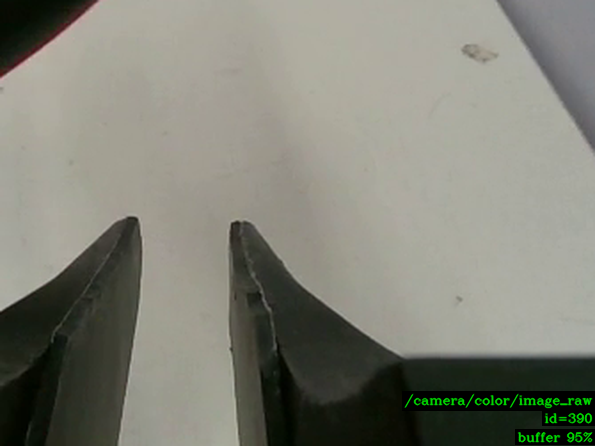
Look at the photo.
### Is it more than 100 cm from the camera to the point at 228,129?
no

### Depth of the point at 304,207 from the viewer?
54.4 cm

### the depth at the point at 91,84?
58.6 cm

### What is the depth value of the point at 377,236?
53.9 cm

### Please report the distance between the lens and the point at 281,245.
52.2 cm

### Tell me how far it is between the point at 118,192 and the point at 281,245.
13.2 cm

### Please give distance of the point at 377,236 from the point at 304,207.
5.9 cm

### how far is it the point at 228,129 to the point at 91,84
12.9 cm

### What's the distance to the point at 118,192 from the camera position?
52.8 cm

